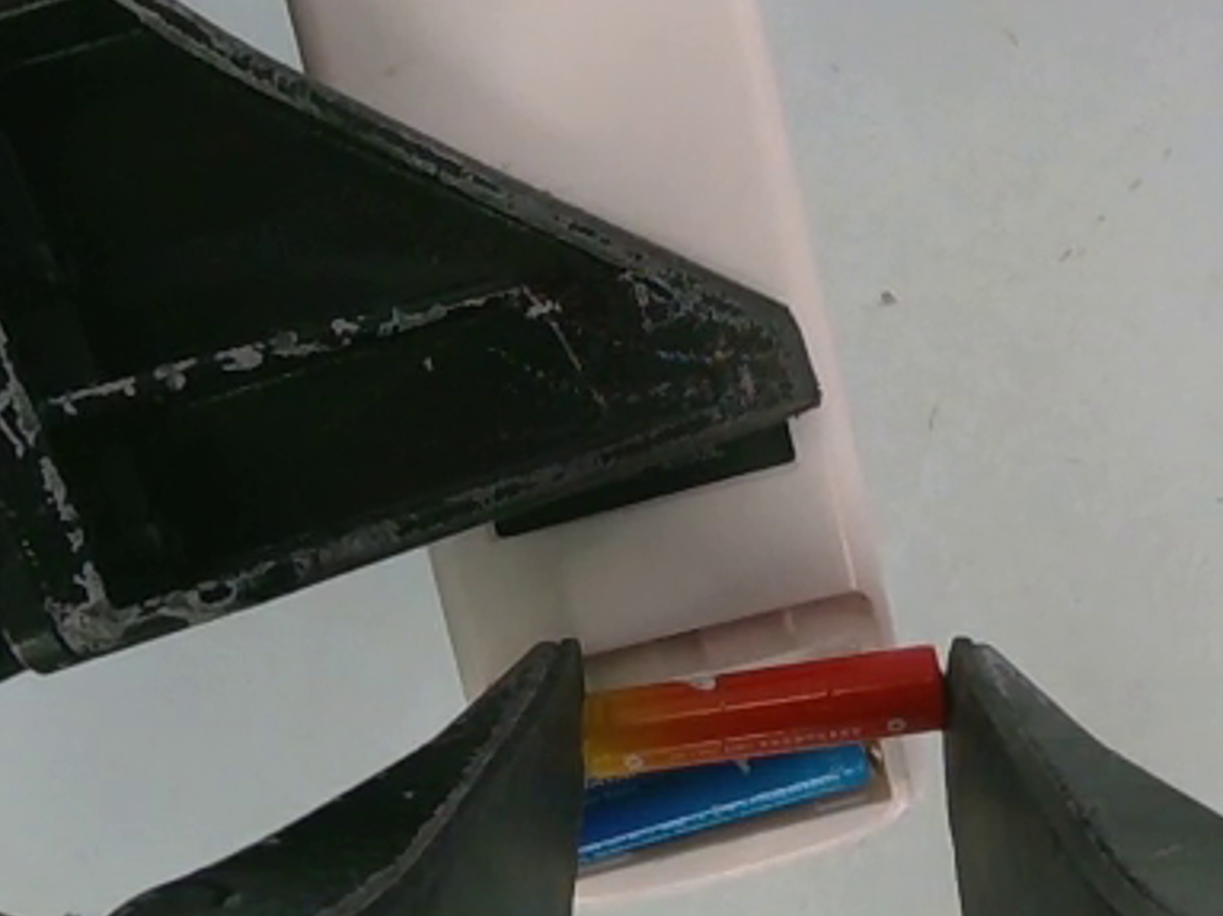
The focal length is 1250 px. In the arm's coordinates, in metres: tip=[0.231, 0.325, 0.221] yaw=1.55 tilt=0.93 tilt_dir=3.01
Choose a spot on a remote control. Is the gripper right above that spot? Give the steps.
Remote control: pixel (557, 81)
Spot straight below the gripper: (767, 672)
Offset right in the picture ≈ -0.025 m
Offset up in the picture ≈ 0.069 m
Picture right, in the arm's axes = (cos(yaw), sin(yaw)) = (cos(1.55), sin(1.55)) = (0.021, 1.000)
Picture up, in the arm's axes = (-sin(yaw), cos(yaw)) = (-1.000, 0.021)
Move = offset right * picture right + offset up * picture up = -0.025 * (0.021, 1.000) + 0.069 * (-1.000, 0.021) = (-0.070, -0.024) m
Target = tip + move = (0.231, 0.325) + (-0.070, -0.024) = (0.161, 0.301) m
Distance to move = sqrt((-0.070)^2 + (-0.024)^2) = 0.074 m
Lined up (within 0.02 m)? 0.074 >= 0.02, so no
